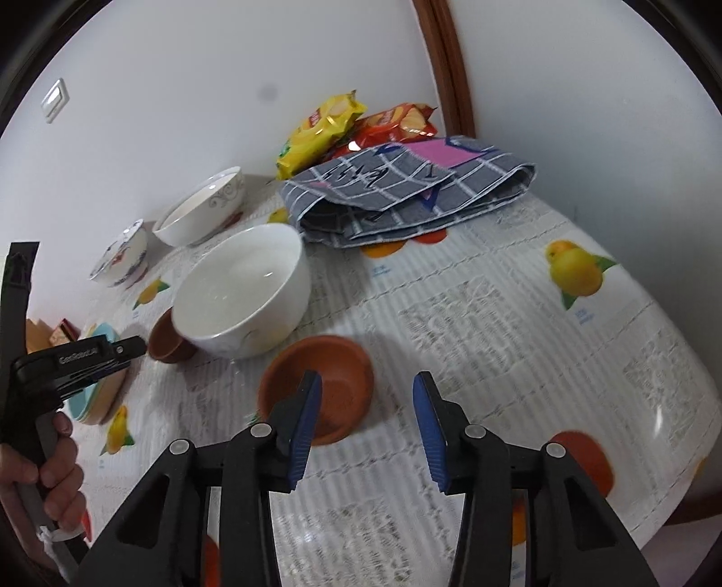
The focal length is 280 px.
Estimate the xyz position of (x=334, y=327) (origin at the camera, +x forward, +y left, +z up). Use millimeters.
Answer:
(210, 24, -15)

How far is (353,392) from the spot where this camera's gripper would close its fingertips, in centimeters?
3.8

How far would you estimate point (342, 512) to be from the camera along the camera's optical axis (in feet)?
0.401

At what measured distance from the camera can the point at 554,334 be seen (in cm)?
15.5

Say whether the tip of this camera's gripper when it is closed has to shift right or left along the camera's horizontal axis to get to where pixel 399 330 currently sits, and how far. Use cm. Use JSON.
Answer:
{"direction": "right", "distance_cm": 2.1}

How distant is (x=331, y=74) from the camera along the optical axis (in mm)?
390

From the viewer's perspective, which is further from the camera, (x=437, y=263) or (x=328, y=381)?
(x=437, y=263)

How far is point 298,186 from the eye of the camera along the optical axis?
0.888 ft

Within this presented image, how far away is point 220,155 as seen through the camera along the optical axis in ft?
1.446

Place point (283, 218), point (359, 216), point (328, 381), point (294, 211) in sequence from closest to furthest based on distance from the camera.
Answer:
1. point (328, 381)
2. point (294, 211)
3. point (359, 216)
4. point (283, 218)

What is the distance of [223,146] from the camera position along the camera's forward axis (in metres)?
0.431

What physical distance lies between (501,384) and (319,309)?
15.0 cm

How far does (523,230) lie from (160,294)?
1.548ft

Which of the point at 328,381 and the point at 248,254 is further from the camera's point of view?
the point at 248,254

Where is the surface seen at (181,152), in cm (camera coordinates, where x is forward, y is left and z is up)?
(40.4, 37.5, 31.3)

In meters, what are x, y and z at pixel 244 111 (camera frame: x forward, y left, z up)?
(0.397, 0.234, 0.374)

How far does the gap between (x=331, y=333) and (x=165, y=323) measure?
19.2 centimetres

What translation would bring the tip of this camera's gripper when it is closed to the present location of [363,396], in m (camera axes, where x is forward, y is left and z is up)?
(0.010, 0.003, -0.010)

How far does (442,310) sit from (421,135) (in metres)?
0.283

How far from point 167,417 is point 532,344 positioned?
30.0 centimetres

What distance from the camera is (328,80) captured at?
398mm

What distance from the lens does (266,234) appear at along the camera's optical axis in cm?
22.6

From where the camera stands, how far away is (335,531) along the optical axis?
115mm

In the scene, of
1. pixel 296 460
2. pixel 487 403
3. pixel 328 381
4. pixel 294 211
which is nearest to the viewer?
pixel 296 460

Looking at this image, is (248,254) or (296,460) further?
(248,254)

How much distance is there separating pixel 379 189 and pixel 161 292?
13.41 inches

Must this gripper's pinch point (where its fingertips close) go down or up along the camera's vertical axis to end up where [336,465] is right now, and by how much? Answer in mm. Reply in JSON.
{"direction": "down", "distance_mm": 54}
